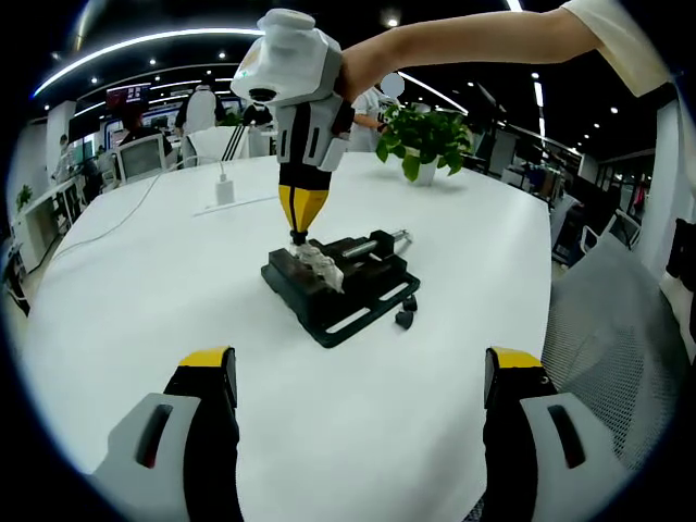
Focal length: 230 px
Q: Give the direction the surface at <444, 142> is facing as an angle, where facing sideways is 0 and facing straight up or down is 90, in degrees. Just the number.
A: 3
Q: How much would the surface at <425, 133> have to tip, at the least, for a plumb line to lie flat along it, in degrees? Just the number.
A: 13
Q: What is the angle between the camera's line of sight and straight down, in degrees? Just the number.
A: 57
